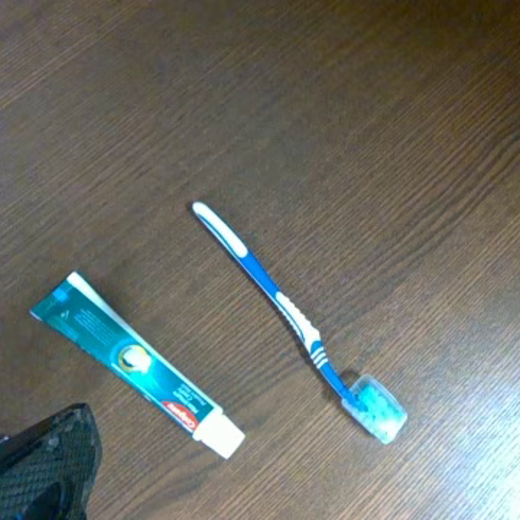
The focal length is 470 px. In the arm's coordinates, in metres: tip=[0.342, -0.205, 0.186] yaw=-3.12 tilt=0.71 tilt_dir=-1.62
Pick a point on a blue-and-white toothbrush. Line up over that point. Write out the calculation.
Blue-and-white toothbrush: at (370, 403)
Going straight down, the gripper lands at: (303, 404)
Error right in the image ≈ 0.039 m
Error up in the image ≈ 0.001 m
Image right, in the arm's axes = (cos(yaw), sin(yaw)) = (cos(-3.12), sin(-3.12)) = (-1.000, -0.022)
Image up, in the arm's axes = (-sin(yaw), cos(yaw)) = (0.022, -1.000)
Move = error right × image right + error up × image up = 0.039 × (-1.000, -0.022) + 0.001 × (0.022, -1.000) = (-0.039, -0.002) m
Target = tip + move = (0.342, -0.205) + (-0.039, -0.002) = (0.303, -0.207) m
Length of the move = √((-0.039)² + (-0.002)²) = 0.039 m
Already lined up (within 0.02 m)? 0.039 ≥ 0.02, so no
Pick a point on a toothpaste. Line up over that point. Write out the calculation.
Toothpaste: at (74, 309)
Going straight down, the gripper lands at: (303, 404)
Error right in the image ≈ -0.138 m
Error up in the image ≈ 0.054 m
Image right, in the arm's axes = (cos(yaw), sin(yaw)) = (cos(-3.12), sin(-3.12)) = (-1.000, -0.022)
Image up, in the arm's axes = (-sin(yaw), cos(yaw)) = (0.022, -1.000)
Move = error right × image right + error up × image up = -0.138 × (-1.000, -0.022) + 0.054 × (0.022, -1.000) = (0.139, -0.051) m
Target = tip + move = (0.342, -0.205) + (0.139, -0.051) = (0.481, -0.256) m
Length of the move = √(0.139² + (-0.051)²) = 0.148 m
Already lined up (within 0.02 m)? 0.148 ≥ 0.02, so no
